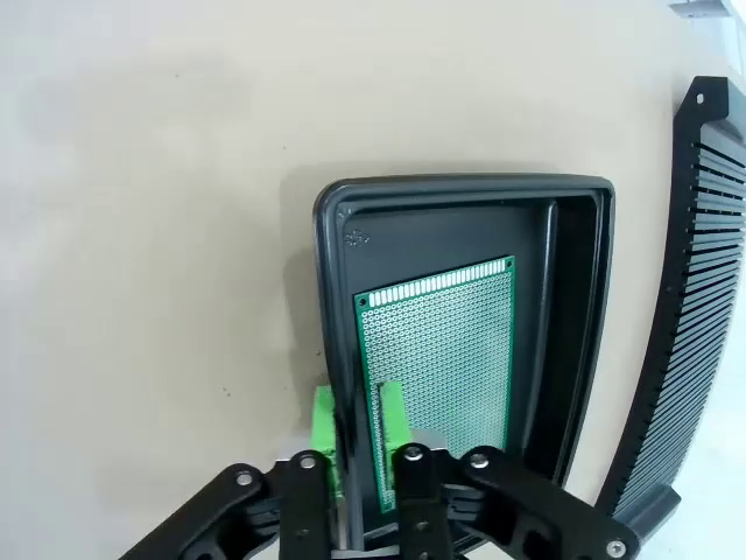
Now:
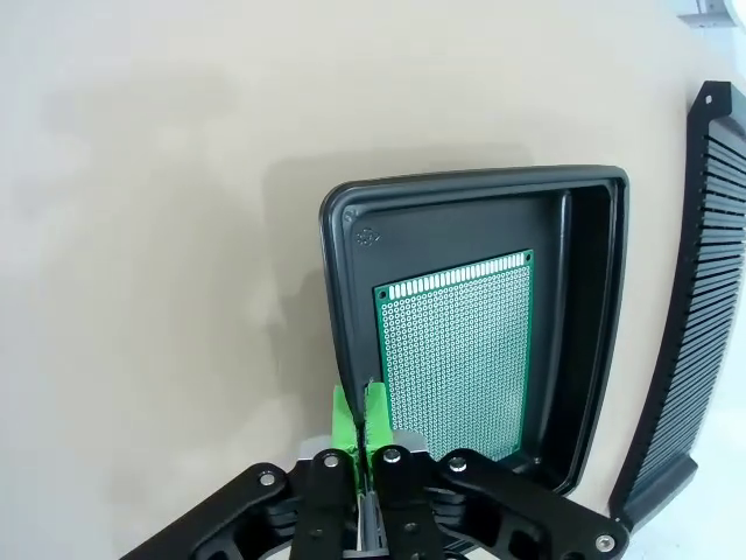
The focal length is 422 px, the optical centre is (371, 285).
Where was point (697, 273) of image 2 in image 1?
[686, 297]
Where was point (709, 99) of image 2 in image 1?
[701, 99]
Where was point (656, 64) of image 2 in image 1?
[638, 58]
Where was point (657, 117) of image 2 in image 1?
[640, 121]
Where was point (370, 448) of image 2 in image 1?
on the gripper
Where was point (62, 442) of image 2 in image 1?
out of view
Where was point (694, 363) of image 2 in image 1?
[681, 388]
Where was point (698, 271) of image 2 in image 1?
[687, 294]
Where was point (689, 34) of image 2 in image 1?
[676, 20]
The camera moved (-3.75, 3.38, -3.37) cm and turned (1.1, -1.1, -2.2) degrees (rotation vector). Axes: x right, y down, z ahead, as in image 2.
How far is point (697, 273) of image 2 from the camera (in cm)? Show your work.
Same point in image 1: (686, 297)
Lens distortion: too large to triangulate
Depth ~ 29.0 cm
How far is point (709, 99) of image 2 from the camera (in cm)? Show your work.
Same point in image 1: (701, 99)
Lens distortion: too large to triangulate
Depth ~ 25.1 cm
